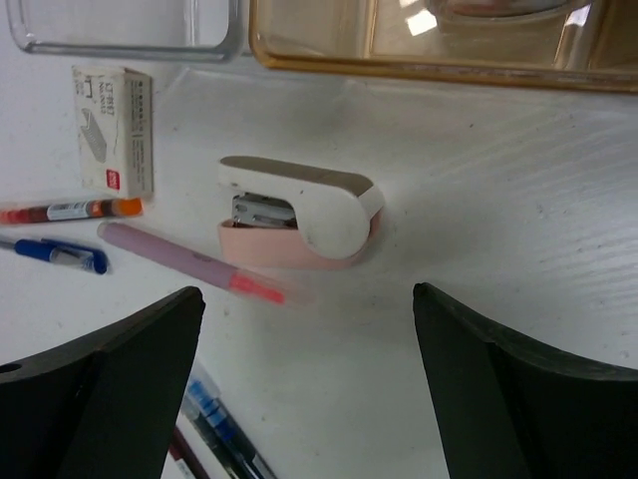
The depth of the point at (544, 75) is 121 mm.
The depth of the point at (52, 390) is 67 mm.
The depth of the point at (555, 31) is 117 mm.
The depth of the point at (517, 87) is 126 mm.
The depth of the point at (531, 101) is 126 mm.
